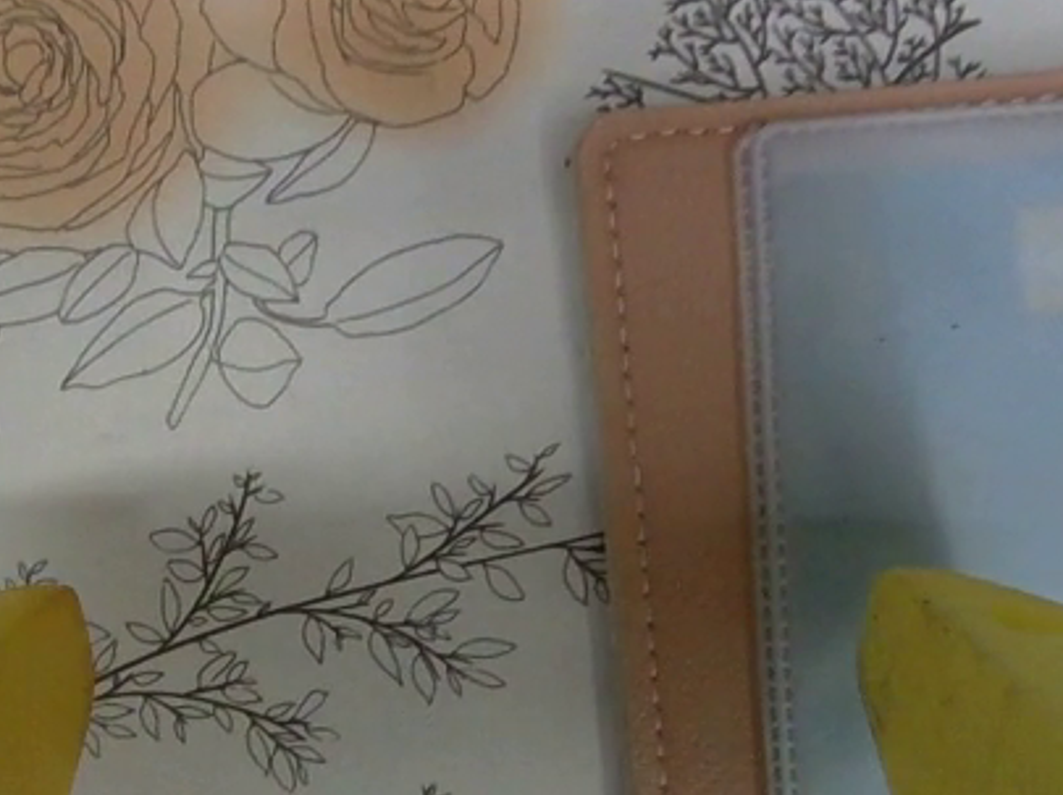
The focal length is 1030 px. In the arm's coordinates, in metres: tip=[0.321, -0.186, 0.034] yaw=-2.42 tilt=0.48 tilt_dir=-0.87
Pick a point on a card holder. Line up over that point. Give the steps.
Card holder: pixel (723, 213)
Spot straight below the gripper: (472, 574)
Error right in the picture ≈ 0.026 m
Error up in the picture ≈ 0.038 m
Picture right, in the arm's axes = (cos(yaw), sin(yaw)) = (cos(-2.42), sin(-2.42)) = (-0.751, -0.661)
Picture up, in the arm's axes = (-sin(yaw), cos(yaw)) = (0.661, -0.751)
Move = error right × picture right + error up × picture up = 0.026 × (-0.751, -0.661) + 0.038 × (0.661, -0.751) = (0.006, -0.046) m
Target = tip + move = (0.321, -0.186) + (0.006, -0.046) = (0.327, -0.232) m
Length of the move = √(0.006² + (-0.046)²) = 0.046 m
Lined up before moving (within 0.02 m)? 0.046 ≥ 0.02, so no
